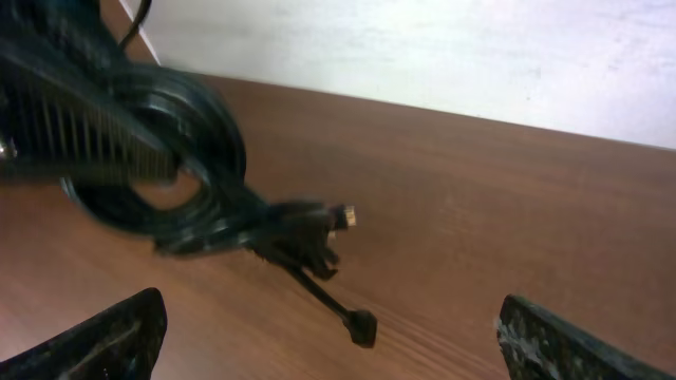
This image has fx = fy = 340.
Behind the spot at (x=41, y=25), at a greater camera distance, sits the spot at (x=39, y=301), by 39.7cm.
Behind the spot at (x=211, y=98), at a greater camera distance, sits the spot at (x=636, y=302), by 23.7cm.
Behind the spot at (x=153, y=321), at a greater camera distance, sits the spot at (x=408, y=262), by 36.3cm.
